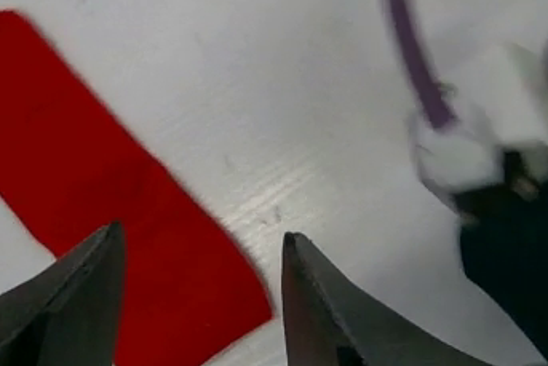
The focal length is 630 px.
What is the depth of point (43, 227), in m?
0.34
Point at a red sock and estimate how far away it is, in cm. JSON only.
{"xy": [79, 183], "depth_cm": 33.6}
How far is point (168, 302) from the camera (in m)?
0.31
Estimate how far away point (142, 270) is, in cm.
31.8
